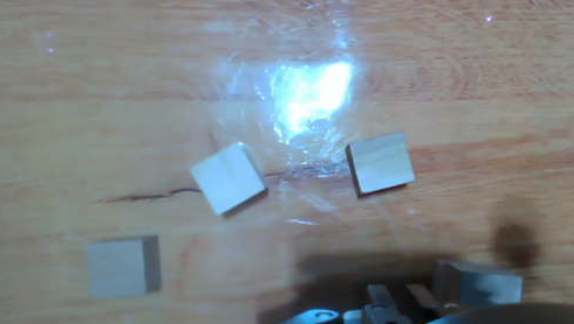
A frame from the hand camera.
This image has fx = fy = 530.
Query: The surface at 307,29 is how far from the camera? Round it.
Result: 12 inches
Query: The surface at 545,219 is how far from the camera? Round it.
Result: 12 inches
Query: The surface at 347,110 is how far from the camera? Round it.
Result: 12 inches
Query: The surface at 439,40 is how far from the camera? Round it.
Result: 12 inches
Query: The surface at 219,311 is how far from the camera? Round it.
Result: 12 inches
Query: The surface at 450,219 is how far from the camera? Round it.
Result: 12 inches
